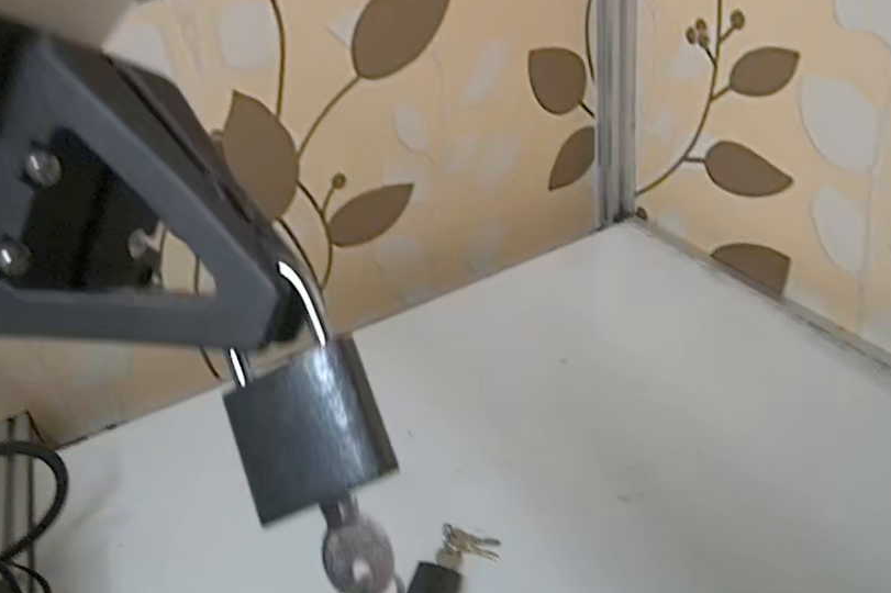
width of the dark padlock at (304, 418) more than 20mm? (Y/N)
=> Y.
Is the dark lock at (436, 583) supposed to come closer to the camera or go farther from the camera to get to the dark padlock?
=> Closer.
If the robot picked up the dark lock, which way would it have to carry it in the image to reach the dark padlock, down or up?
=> Up.
